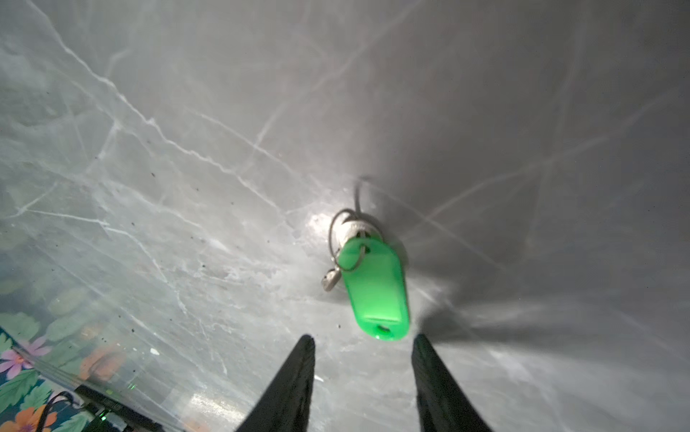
Operator: Give the depth of the spot at [265, 128] relative to the camera. [cm]
Robot: 7.6
Operator: the camera and the bright green tag seen at [376, 292] more than 4 centimeters apart? Write 1 for yes and 0 for no.
Robot: 1
Operator: If you stretched a string from the bright green tag seen at [376, 292] straight to the spot at [585, 383], how long would it be, in cm?
Robot: 7.7
Operator: Between the spot at [96, 217] and the grey table seen at [187, 149], how far is it, in cm?
Robot: 9.8
Operator: How far apart, point to point, are the spot at [265, 128] and the spot at [122, 405], in cm?
Robot: 54.4
Operator: Which is further into the scene, the grey table seen at [187, 149] or the spot at [122, 405]?
Robot: spot at [122, 405]
Operator: how far apart the spot at [637, 373] and the spot at [245, 181]
[cm]
Robot: 14.2
